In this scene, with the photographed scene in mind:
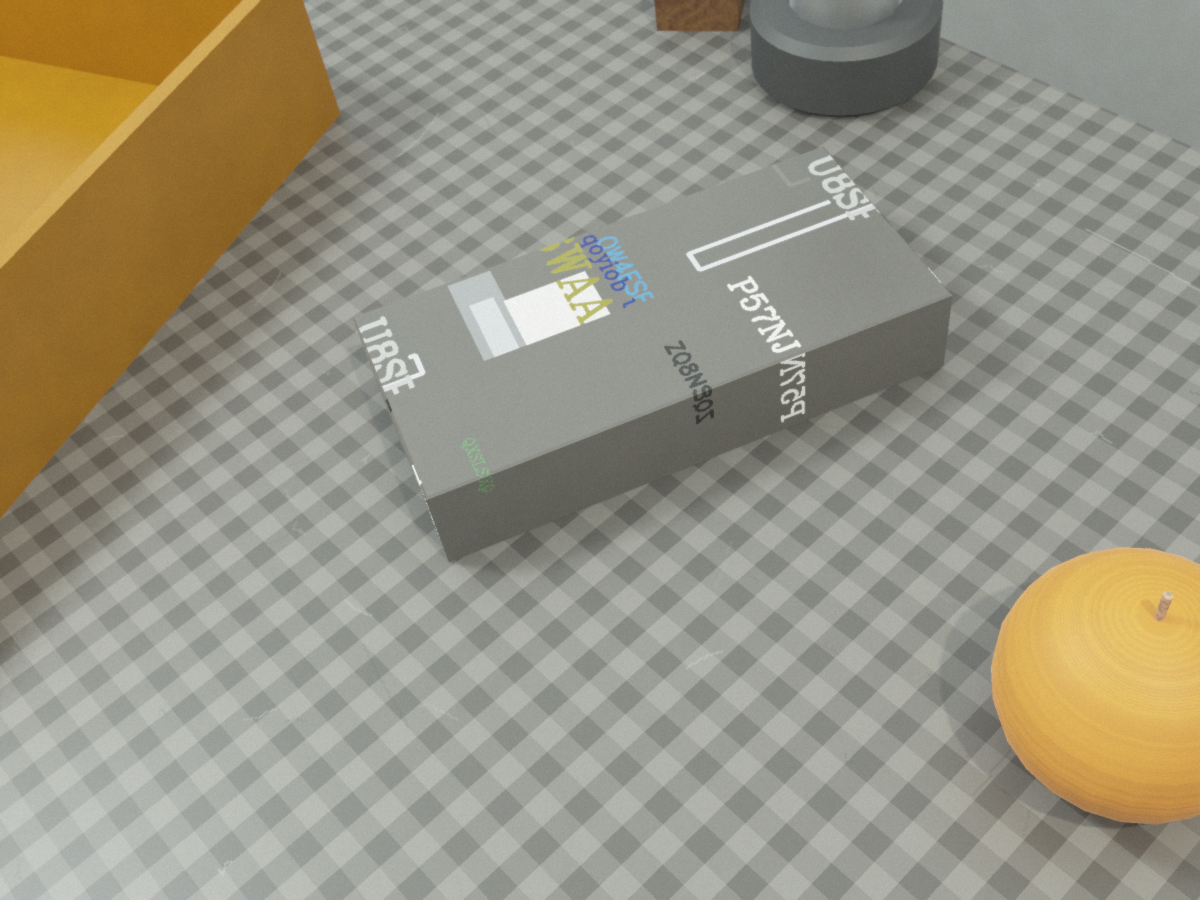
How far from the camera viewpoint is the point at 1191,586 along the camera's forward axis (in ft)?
1.083

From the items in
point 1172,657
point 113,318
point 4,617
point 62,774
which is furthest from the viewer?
point 113,318

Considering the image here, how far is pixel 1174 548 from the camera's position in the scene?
1.352ft

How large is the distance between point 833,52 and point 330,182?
0.733ft

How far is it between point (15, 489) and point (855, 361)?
30.7 centimetres

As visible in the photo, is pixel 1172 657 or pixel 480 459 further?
pixel 480 459

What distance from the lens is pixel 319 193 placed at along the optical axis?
22.63 inches

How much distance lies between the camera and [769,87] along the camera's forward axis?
571 mm

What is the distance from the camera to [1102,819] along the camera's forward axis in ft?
1.185

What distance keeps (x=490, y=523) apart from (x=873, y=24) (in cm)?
27.5

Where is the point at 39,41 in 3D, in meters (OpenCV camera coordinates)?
(-0.278, -0.202, 0.649)

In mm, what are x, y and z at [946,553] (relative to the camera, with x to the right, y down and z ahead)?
(111, 33, 421)

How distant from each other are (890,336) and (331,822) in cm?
23.9

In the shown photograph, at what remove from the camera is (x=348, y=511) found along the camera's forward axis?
461 millimetres

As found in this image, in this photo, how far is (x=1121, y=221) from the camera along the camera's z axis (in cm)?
50.5

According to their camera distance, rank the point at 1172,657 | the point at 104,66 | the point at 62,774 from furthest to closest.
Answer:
the point at 104,66 > the point at 62,774 > the point at 1172,657

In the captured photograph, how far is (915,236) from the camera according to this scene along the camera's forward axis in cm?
51.4

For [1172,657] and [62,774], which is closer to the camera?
[1172,657]

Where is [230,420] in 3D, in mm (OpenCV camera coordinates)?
(-140, -11, 495)

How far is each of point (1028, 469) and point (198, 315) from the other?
0.328m

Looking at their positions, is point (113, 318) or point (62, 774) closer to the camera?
point (62, 774)

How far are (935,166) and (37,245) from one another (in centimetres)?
34.7

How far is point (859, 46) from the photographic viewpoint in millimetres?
537
